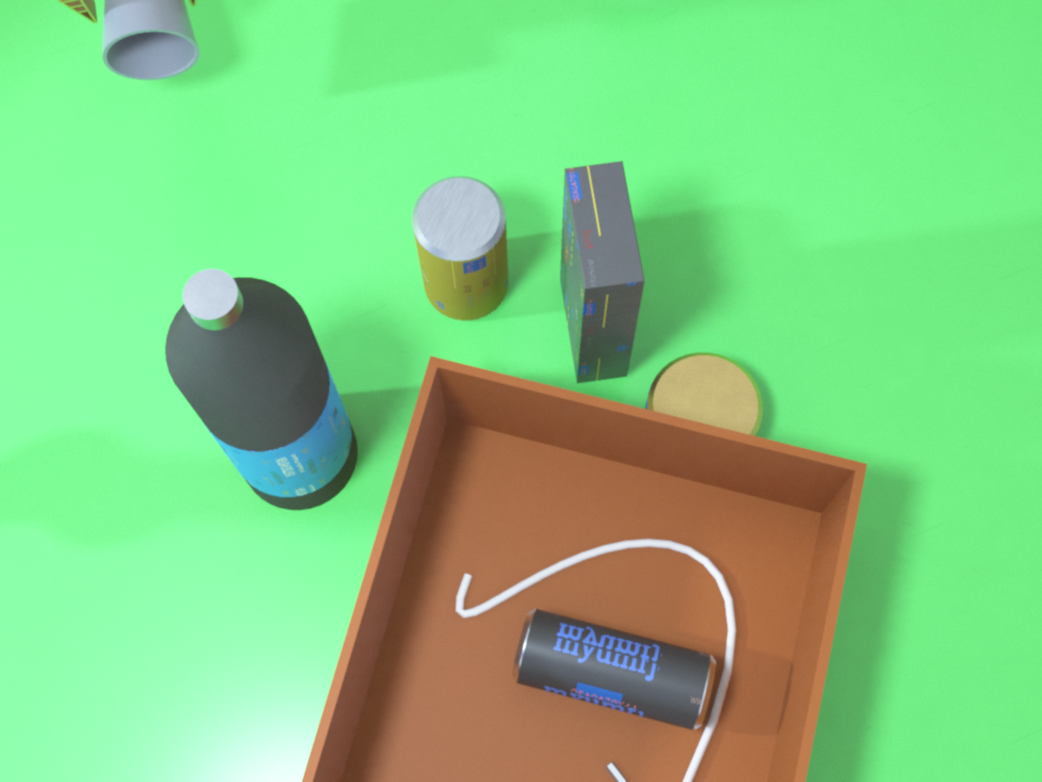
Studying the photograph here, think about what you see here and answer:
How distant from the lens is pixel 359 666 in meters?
0.949

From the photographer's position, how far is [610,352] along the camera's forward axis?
3.386 feet

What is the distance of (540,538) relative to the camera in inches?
41.24

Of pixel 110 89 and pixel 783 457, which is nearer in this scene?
pixel 783 457

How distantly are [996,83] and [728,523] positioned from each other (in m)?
0.438

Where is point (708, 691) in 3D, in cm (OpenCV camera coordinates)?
(12.6, 20.2, 96.0)

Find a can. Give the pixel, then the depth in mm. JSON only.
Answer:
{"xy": [462, 247], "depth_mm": 993}

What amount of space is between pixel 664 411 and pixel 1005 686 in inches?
12.20

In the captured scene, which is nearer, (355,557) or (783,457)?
(783,457)

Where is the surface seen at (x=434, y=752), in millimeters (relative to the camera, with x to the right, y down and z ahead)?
(-60, 253, 999)

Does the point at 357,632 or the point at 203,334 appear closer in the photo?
the point at 203,334

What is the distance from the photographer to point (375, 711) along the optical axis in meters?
1.009

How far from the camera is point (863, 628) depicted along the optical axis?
3.370 feet

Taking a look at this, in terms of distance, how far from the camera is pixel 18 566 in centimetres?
104.7

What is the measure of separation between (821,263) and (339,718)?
50.9 cm

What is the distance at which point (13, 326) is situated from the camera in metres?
1.108

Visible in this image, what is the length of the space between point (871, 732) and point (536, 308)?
0.398 meters

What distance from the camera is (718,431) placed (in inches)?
37.41
